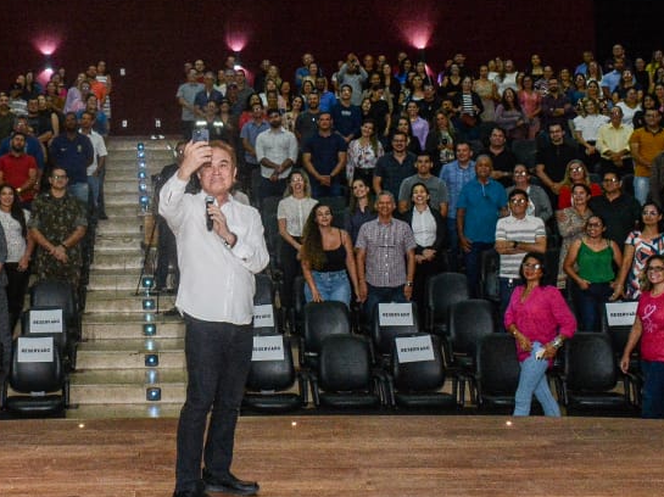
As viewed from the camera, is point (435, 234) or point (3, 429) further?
point (435, 234)

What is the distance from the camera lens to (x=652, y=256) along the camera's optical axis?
26.4 ft

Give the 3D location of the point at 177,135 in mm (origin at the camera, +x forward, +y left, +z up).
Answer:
(17970, 2497, 1821)

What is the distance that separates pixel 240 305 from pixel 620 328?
14.7 feet

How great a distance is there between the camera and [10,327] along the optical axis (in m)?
8.04

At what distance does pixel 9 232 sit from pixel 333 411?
3036mm

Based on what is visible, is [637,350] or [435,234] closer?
[637,350]

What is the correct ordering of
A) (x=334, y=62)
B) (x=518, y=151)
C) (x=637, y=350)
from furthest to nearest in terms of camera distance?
(x=334, y=62) > (x=518, y=151) > (x=637, y=350)

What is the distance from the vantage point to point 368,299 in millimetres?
8601

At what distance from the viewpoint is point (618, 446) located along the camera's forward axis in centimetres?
543

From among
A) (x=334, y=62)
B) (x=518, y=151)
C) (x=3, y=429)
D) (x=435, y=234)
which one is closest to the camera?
(x=3, y=429)

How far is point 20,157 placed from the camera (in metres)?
9.80

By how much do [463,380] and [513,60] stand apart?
11.1 meters

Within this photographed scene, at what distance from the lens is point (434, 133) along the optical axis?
12.5 m

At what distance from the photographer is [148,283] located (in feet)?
32.6

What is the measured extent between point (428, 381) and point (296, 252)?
1.97 meters

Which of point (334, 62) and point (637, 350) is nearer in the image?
point (637, 350)

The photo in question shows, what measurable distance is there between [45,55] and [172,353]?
10.2m

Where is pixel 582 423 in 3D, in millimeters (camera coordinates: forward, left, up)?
(5973, -1252, -881)

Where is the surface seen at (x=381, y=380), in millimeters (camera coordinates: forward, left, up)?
(7544, -314, -865)

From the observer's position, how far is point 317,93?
1410 centimetres

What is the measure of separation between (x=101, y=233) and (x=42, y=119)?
5.42 feet

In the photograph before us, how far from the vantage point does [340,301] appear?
8.24 metres
